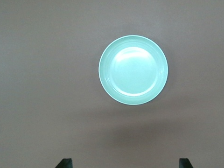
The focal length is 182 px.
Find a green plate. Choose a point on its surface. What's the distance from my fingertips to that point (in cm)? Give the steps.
Where the fingertips would meet: pixel (126, 162), depth ≈ 16.4 cm
Green plate: pixel (133, 70), depth ≈ 53.3 cm
Ahead = object depth − fingertip depth = 53.3 − 16.4 = 36.9 cm
Right of the fingertips ≈ -0.3 cm
Down from the fingertips ≈ -13.2 cm
Straight-line distance = √(ahead² + right² + down²) = √(36.9² + (-0.3)² + (-13.2)²) = 39.2 cm
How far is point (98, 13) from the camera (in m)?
0.512
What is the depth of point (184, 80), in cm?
54.4
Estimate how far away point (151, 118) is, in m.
0.561
